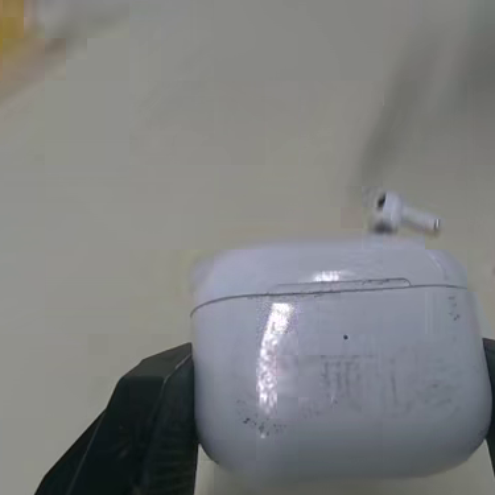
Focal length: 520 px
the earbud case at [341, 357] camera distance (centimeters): 8.3
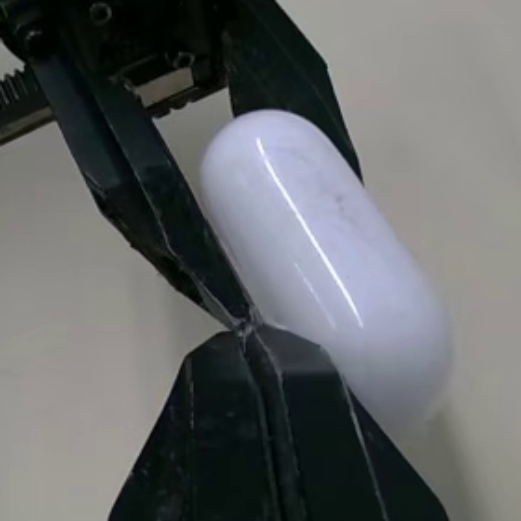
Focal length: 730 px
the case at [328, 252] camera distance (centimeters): 10.1
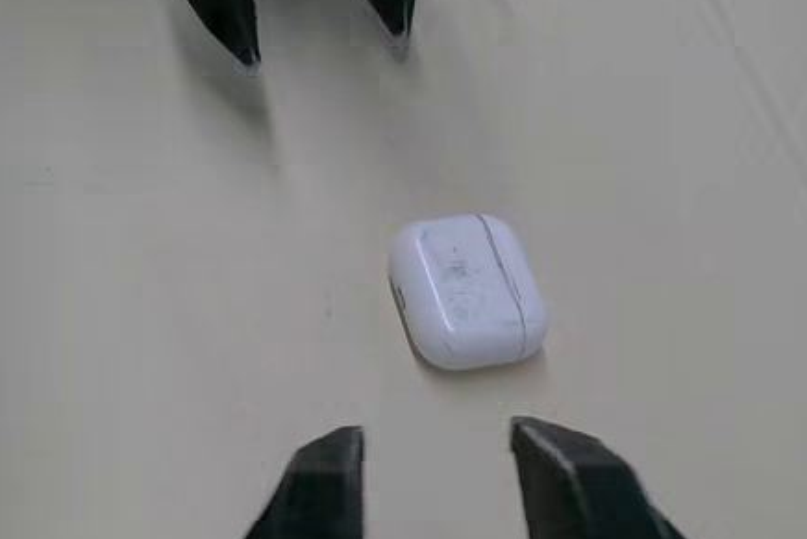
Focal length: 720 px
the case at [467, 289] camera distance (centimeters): 21.2
